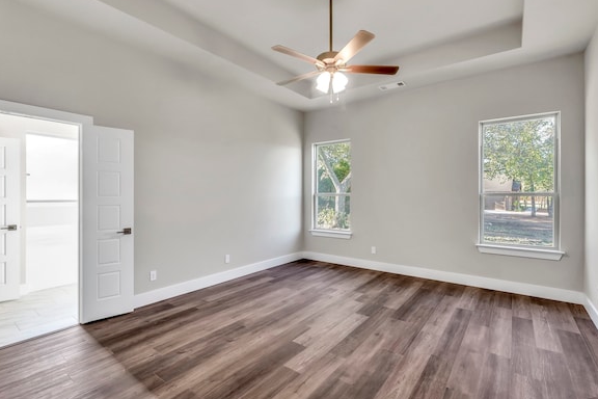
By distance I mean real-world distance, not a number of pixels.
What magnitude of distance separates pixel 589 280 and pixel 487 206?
1336 millimetres

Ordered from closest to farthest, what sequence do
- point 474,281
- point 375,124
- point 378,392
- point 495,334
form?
point 378,392 → point 495,334 → point 474,281 → point 375,124

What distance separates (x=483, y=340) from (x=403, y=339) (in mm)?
736

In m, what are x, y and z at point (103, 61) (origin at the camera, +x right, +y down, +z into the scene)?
(-2.14, -1.51, 3.26)

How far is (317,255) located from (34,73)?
4.84 meters

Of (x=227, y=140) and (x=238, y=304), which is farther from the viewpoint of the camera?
(x=227, y=140)

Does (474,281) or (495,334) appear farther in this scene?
(474,281)

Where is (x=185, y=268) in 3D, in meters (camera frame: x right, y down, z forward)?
(-1.55, 0.94, 4.11)

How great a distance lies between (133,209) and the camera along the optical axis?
3.51 meters

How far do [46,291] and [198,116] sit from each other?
3.27m

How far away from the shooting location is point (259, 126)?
16.9 feet

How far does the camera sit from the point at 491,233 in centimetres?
418

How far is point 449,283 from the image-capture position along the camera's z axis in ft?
14.6

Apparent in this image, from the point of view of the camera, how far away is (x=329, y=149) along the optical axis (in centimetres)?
592

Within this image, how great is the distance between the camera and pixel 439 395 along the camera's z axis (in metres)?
2.03

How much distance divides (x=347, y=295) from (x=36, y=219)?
4.77 metres

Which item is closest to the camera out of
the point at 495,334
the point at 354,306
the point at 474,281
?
the point at 495,334

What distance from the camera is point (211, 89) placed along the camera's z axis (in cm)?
433

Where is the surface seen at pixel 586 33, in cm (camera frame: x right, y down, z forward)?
(304, -175, 305)

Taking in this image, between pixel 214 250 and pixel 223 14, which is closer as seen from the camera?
pixel 223 14

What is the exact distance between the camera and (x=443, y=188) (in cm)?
449

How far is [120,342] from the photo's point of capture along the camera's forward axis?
9.13ft

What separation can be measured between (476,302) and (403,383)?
209 cm
